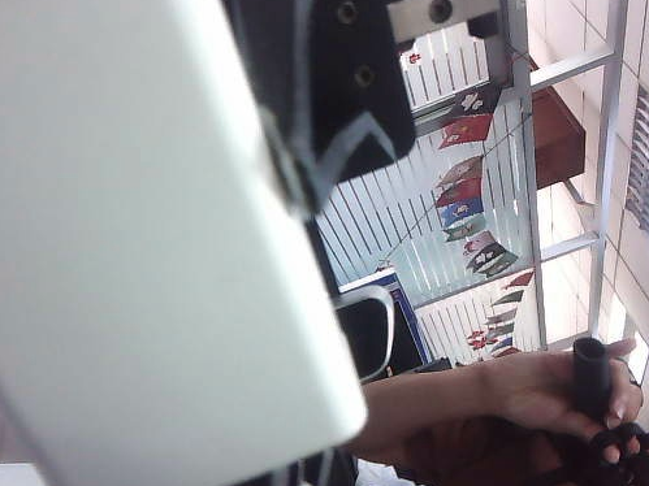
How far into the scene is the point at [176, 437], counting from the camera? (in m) 0.078 m
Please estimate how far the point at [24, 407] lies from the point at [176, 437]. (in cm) 1.8 cm
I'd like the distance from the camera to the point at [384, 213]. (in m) 2.459 m
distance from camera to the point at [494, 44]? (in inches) 77.7 in
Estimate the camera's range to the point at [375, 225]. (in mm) 2502 mm
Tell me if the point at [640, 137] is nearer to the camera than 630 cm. Yep
